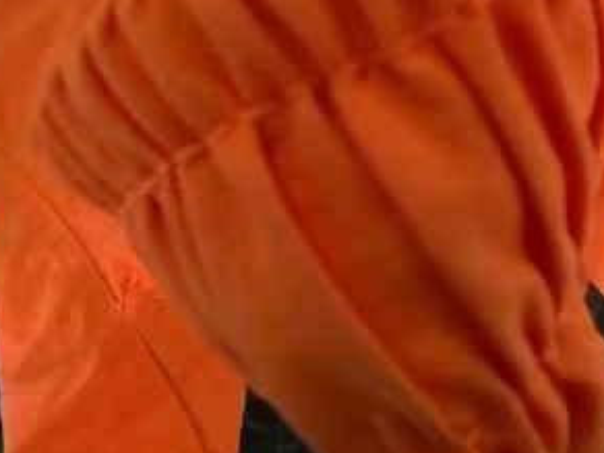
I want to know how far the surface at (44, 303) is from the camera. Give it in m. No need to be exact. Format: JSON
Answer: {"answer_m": 0.21}
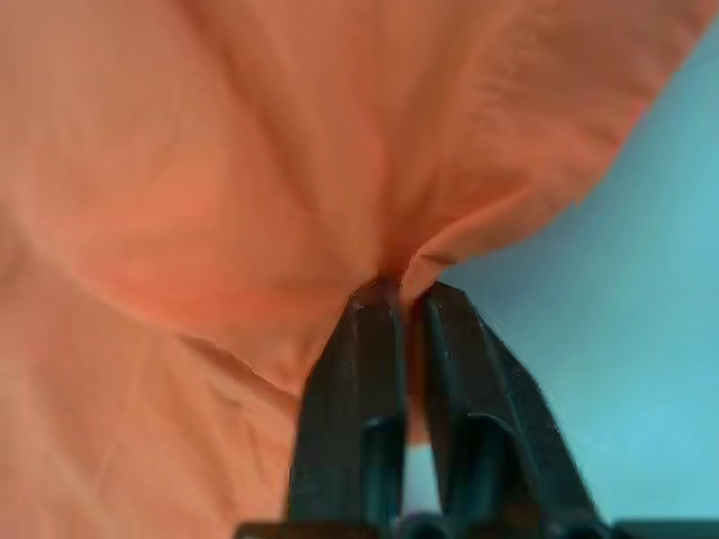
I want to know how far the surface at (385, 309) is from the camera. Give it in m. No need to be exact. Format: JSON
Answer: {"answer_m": 0.08}
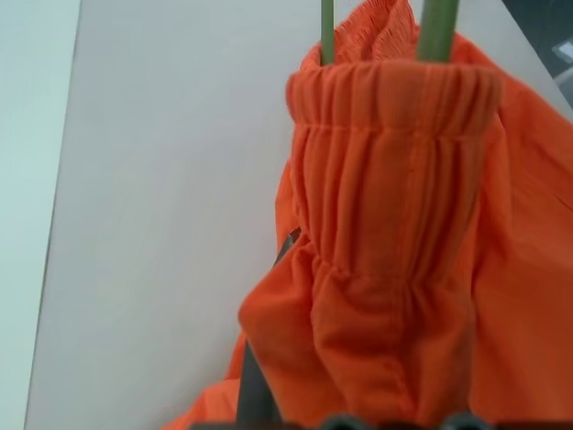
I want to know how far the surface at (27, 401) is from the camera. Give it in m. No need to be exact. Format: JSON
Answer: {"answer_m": 0.24}
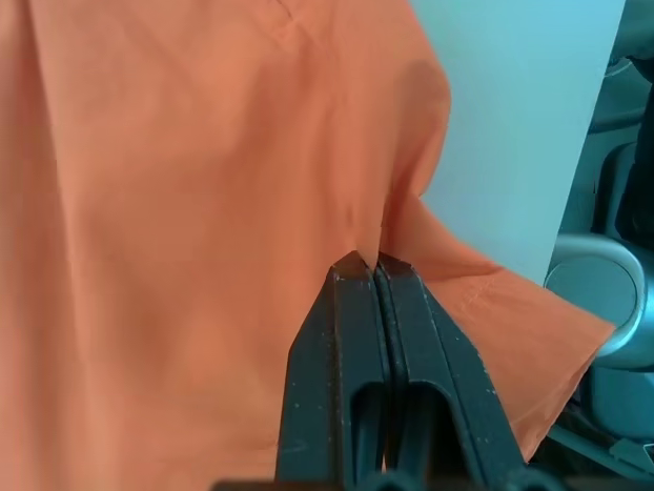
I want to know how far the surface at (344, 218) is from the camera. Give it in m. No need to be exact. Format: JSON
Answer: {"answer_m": 0.10}
